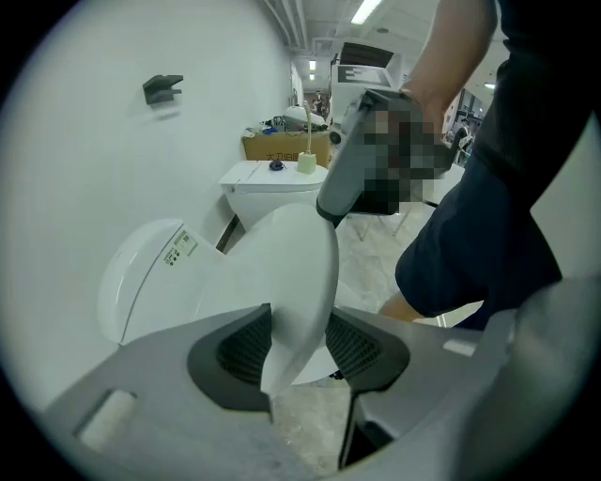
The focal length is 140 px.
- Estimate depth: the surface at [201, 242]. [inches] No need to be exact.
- 16 inches.
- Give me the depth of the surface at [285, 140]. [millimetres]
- 1142 millimetres.
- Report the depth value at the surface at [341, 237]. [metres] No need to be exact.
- 1.13 metres.
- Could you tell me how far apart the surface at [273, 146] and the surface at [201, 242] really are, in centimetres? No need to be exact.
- 118 centimetres.
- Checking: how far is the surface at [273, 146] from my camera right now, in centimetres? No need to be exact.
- 119 centimetres.
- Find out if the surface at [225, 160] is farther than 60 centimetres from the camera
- Yep.
